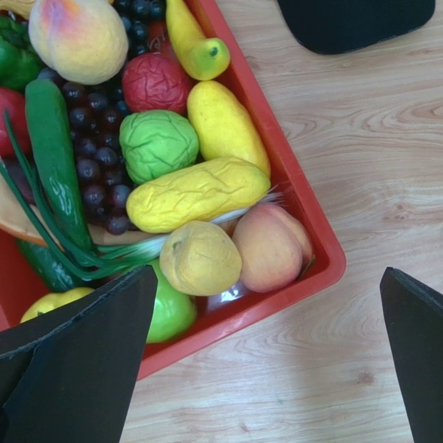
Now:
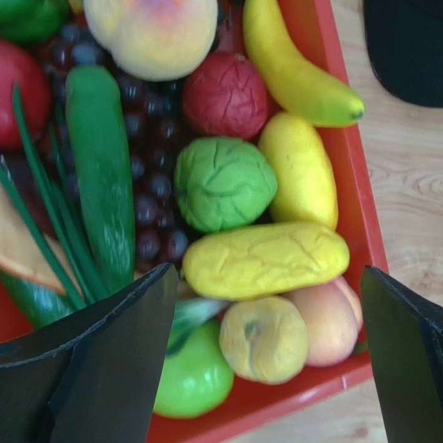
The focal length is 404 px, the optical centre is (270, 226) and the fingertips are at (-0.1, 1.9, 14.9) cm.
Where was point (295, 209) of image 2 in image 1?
[216, 152]
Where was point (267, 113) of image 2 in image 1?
[184, 86]
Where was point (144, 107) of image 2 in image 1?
[89, 104]
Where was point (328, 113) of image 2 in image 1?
[201, 62]
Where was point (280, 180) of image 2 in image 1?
[199, 133]
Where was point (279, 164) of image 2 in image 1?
[197, 121]
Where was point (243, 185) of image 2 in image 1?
[154, 135]
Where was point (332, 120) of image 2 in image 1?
[206, 67]
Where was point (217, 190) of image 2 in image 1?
[136, 143]
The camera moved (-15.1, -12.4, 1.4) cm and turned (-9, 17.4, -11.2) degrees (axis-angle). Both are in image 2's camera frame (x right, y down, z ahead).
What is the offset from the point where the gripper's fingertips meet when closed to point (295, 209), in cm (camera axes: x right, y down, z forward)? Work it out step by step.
In image 1: (216, 152)
Lens distortion: small
Without the rotation = (216, 152) rotated by (9, -17.4, 11.2) degrees = (101, 50)
Shift in x = 101 - 295 = -194 px
Pixels from centre = 101 - 270 = -169 px
Depth = (focal length · move right - pixels from centre · move ahead) / shift = (404 · (-15.1) - (-169) · 1.4) / (-194) = (-6100.4 - (-236.6)) / (-194) = -5863.8 / (-194) = 30.2 cm
Right of the camera = (x - centre x) · depth / focal length = (295 - 270) · 30.2 / 404 = 1.9 cm
Down from the camera = (y - centre y) · depth / focal length = (209 - 226) · 30.2 / 404 = -1.3 cm
Offset = (right, down, depth) - fingertips = (1.9, -1.3, 30.2) - (-0.1, 1.9, 14.9) = (2.0, -3.2, 15.3) cm
Would the fingertips close on that exact spot? no
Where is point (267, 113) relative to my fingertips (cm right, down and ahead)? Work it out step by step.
In image 1: (184, 86)
Lens distortion: small
Without the rotation = (184, 86) rotated by (9, -17.4, 11.2) degrees = (73, -42)
Shift in x = 73 - 267 = -194 px
Pixels from centre = 73 - 270 = -197 px
Depth = (focal length · move right - pixels from centre · move ahead) / shift = (404 · (-15.1) - (-197) · 1.4) / (-194) = (-6100.4 - (-275.8)) / (-194) = -5824.6 / (-194) = 30.0 cm
Right of the camera = (x - centre x) · depth / focal length = (267 - 270) · 30.0 / 404 = -0.2 cm
Down from the camera = (y - centre y) · depth / focal length = (113 - 226) · 30.0 / 404 = -8.4 cm
Offset = (right, down, depth) - fingertips = (-0.2, -8.4, 30.0) - (-0.1, 1.9, 14.9) = (-0.1, -10.3, 15.1) cm
Would the fingertips close on that exact spot? no
